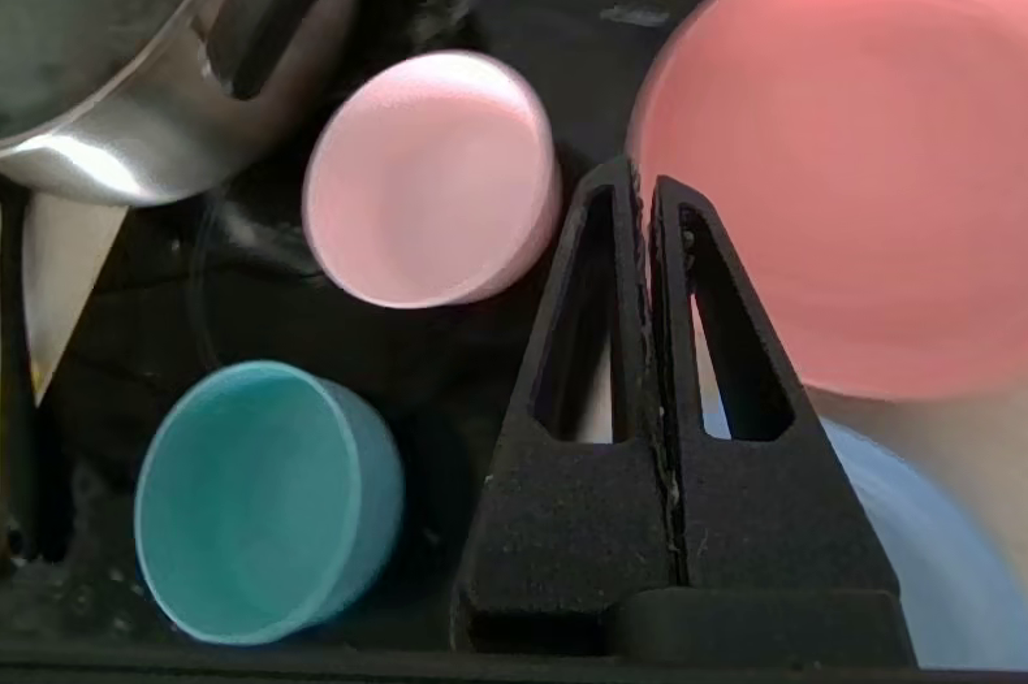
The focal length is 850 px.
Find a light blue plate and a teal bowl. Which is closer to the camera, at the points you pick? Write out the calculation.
Light blue plate: pixel (971, 617), depth ≈ 29.8 cm
Teal bowl: pixel (271, 471), depth ≈ 40.8 cm
Depths: 29.8 < 40.8
Answer: light blue plate
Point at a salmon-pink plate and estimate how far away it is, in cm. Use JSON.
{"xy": [901, 103], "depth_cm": 37.3}
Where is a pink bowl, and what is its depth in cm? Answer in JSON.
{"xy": [432, 194], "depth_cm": 41.8}
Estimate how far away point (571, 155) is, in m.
0.415
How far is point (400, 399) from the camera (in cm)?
40.7
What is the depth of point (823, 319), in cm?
34.7
